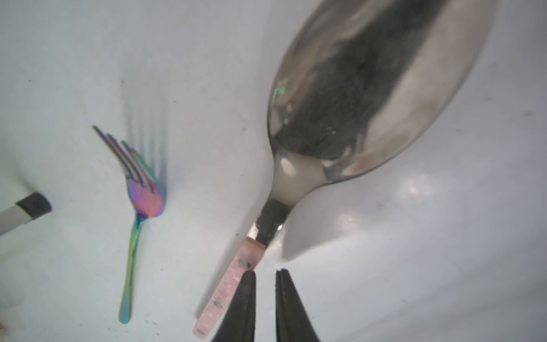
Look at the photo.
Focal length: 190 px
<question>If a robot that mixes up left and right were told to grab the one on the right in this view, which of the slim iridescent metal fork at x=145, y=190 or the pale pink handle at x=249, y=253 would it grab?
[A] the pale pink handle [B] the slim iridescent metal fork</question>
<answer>B</answer>
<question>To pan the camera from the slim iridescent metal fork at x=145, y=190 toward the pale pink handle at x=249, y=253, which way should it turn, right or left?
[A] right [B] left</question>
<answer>A</answer>
